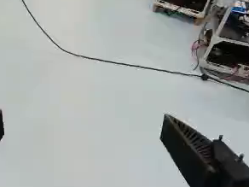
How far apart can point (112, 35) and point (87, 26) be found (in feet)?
1.003

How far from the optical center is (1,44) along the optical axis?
1.599m

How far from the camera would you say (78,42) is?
5.781ft

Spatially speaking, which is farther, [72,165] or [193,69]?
[193,69]

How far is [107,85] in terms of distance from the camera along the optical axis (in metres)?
1.425

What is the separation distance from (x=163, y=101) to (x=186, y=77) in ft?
1.055

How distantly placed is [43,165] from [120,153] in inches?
15.53

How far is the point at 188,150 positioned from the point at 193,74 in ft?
5.078

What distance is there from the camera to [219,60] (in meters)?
1.556

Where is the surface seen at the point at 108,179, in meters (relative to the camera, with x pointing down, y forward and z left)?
(0.397, 0.997, 0.082)

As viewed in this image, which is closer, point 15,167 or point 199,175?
point 199,175

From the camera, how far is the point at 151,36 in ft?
6.408

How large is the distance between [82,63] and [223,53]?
1.025 m

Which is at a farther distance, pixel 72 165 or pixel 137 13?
pixel 137 13

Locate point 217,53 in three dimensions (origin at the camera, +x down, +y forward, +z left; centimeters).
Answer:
(-29.3, 158.4, -63.9)

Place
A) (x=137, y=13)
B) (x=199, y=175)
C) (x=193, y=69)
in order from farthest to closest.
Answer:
(x=137, y=13) → (x=193, y=69) → (x=199, y=175)

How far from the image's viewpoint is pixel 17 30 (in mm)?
1789

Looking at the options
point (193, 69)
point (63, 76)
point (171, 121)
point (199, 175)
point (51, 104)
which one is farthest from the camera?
point (193, 69)

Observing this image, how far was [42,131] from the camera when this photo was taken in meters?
1.103

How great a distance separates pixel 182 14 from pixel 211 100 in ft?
4.199

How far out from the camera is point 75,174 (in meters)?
0.985

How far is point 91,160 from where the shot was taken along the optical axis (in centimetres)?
104.3

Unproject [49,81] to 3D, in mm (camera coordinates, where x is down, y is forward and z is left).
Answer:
(-83, 1390, 536)
